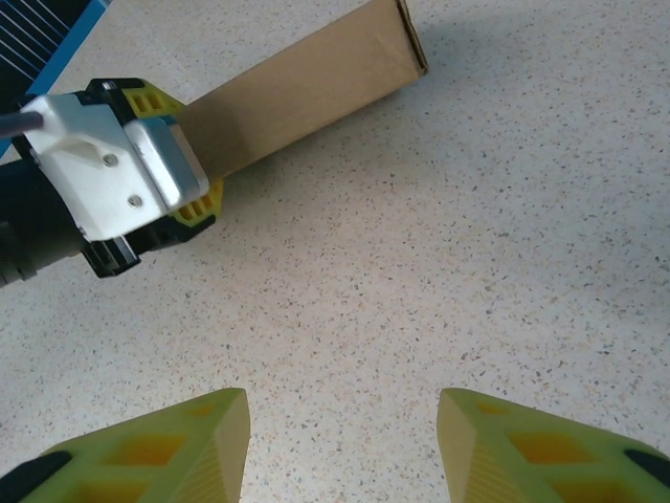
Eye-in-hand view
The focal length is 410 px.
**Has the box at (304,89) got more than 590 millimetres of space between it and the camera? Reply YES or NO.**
NO.

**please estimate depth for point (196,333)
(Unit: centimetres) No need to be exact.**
I'd estimate 37 centimetres.

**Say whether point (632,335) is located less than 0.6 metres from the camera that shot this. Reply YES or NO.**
YES.

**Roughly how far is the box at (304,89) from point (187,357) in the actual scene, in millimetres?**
Approximately 248 millimetres.

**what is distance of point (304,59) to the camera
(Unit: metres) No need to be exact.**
The depth is 0.26 metres.

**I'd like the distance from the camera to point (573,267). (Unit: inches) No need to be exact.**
Roughly 11 inches.

